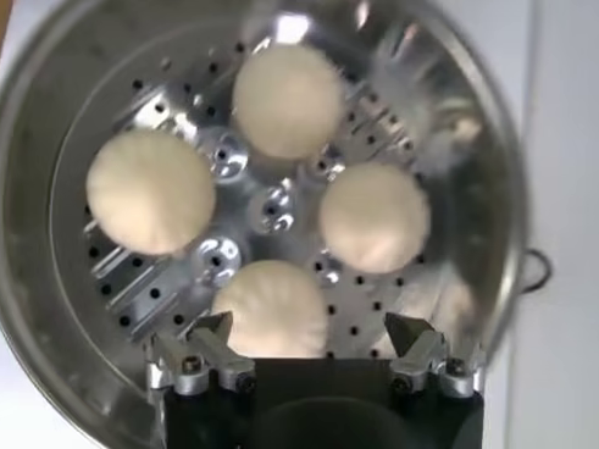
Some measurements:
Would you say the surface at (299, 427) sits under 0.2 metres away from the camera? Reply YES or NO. YES
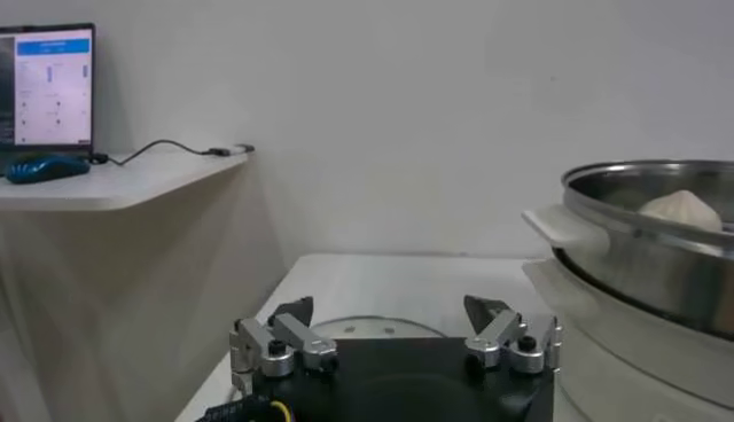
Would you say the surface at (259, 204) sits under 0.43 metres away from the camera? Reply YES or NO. NO
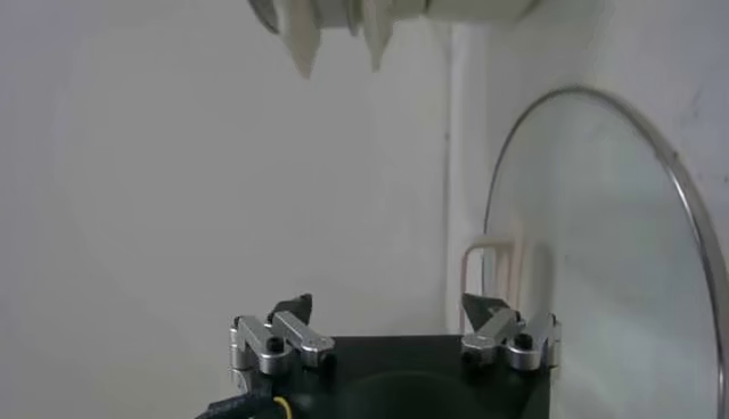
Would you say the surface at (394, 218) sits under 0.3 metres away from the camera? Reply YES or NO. NO
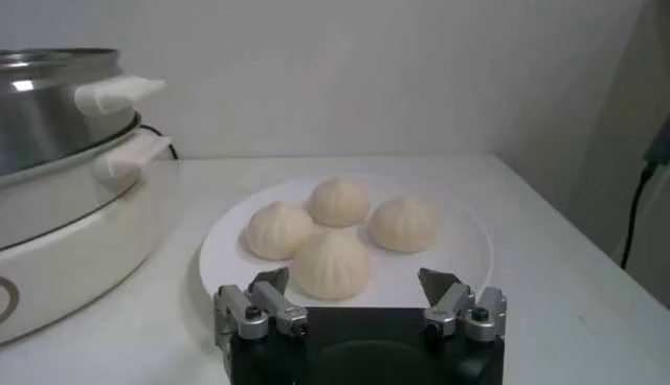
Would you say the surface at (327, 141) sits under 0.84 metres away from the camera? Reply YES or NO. YES
